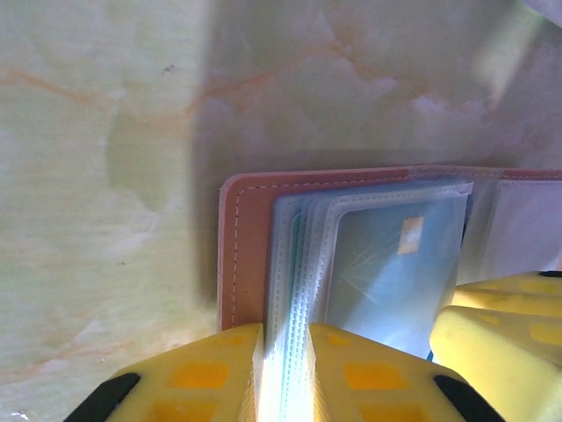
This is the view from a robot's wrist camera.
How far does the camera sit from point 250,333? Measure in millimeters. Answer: 82 mm
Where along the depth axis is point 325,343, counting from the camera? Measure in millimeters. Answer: 77 mm
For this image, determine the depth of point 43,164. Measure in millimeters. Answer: 63 mm
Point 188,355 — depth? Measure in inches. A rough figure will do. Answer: 3 in
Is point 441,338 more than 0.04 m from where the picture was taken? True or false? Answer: true
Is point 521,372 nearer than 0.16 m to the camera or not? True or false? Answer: true
